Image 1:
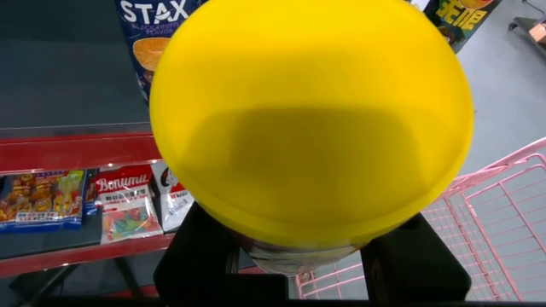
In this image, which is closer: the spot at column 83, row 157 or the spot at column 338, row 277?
The spot at column 83, row 157 is nearer.
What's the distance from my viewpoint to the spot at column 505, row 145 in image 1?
Depth: 1.83 m.
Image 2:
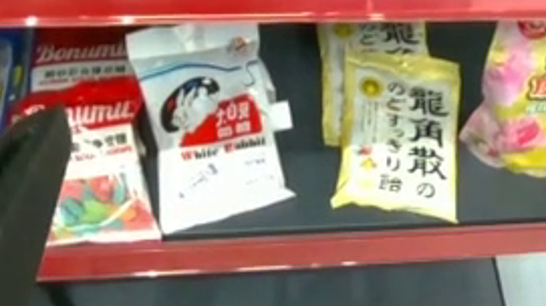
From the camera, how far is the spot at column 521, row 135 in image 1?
That's 1.92 m.
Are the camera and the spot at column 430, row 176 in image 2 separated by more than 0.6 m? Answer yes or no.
yes
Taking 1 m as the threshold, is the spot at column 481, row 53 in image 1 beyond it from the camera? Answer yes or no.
yes
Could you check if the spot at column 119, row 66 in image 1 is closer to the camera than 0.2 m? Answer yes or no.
no
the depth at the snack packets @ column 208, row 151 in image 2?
Maybe 0.69 m.
